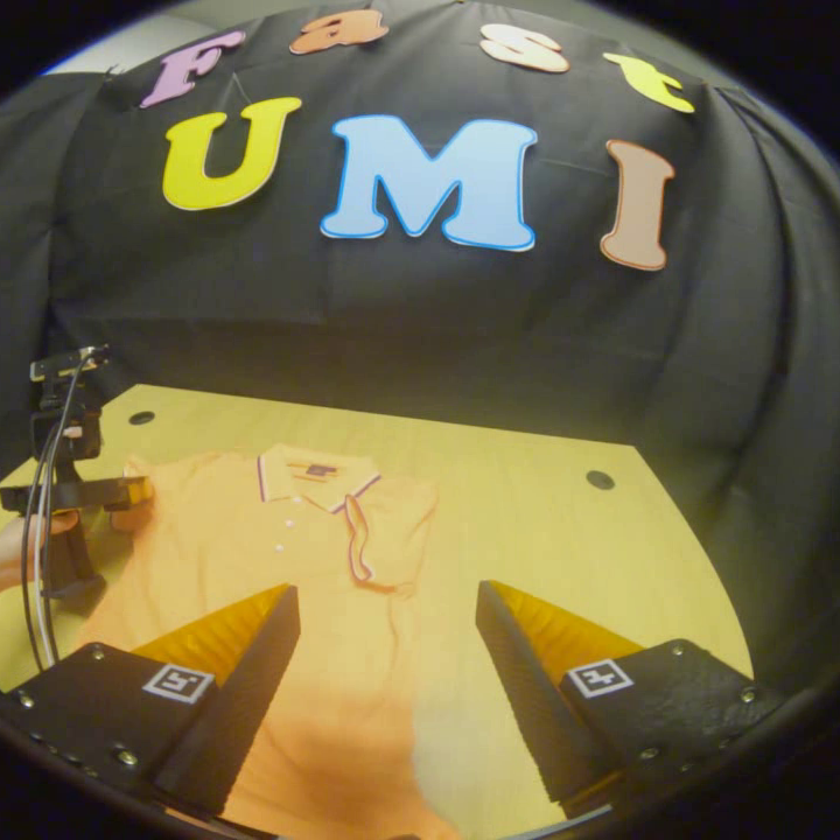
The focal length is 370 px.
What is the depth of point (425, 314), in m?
0.612
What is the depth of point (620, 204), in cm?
44.2
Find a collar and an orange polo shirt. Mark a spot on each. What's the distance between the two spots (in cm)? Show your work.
Collar: pixel (323, 476), depth ≈ 50.5 cm
Orange polo shirt: pixel (293, 515), depth ≈ 43.7 cm
Gap in the image plane ≈ 5.3 cm
Depth gap = 50.5 - 43.7 = 6.8 cm
Total distance = √(gap in the image plane² + depth gap²) = √(5.3² + 6.8²) = 8.6 cm
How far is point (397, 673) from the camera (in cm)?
26.3
